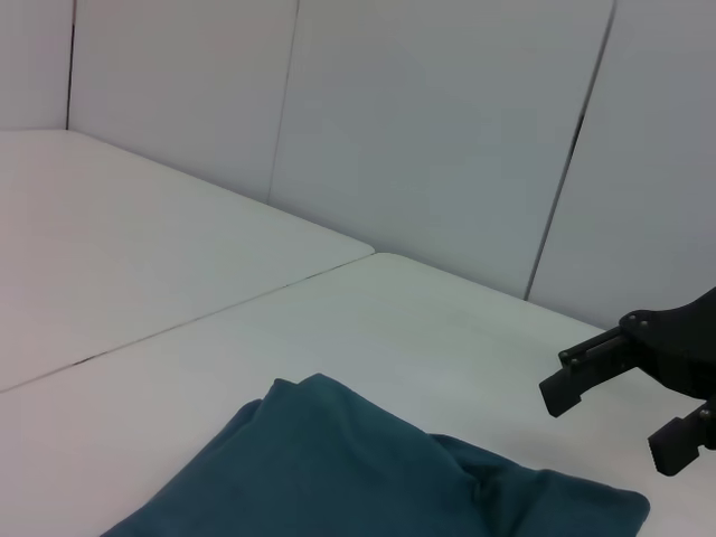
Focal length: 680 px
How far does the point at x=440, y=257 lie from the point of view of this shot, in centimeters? 86.3 cm
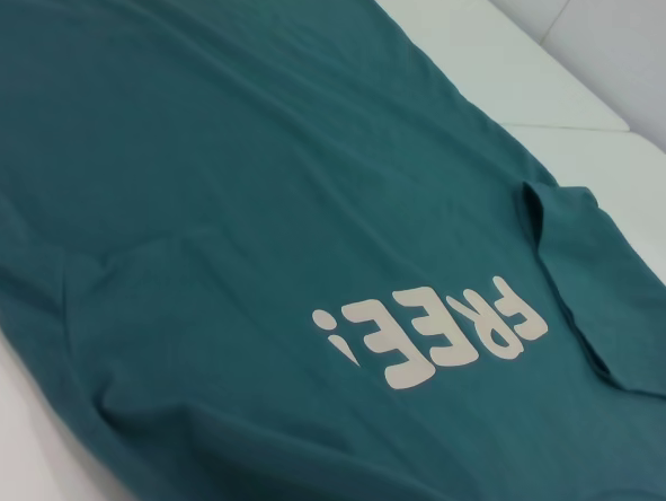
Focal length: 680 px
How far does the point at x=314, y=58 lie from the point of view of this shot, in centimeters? 57.1 cm
